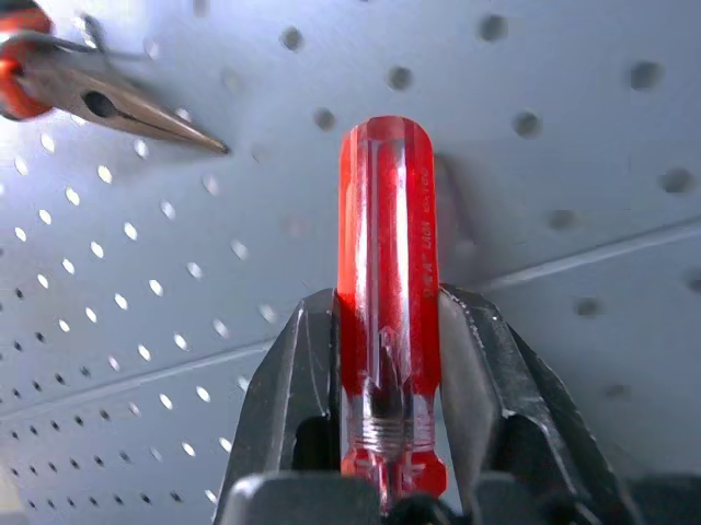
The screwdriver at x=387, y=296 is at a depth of 92 mm.
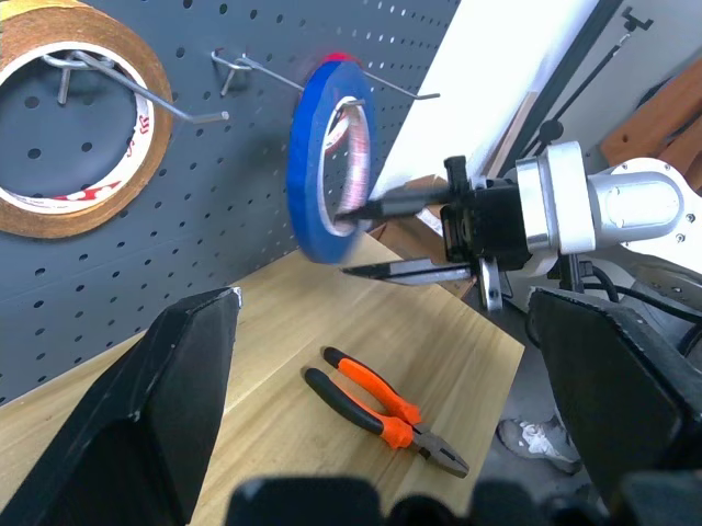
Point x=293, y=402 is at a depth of 361 mm.
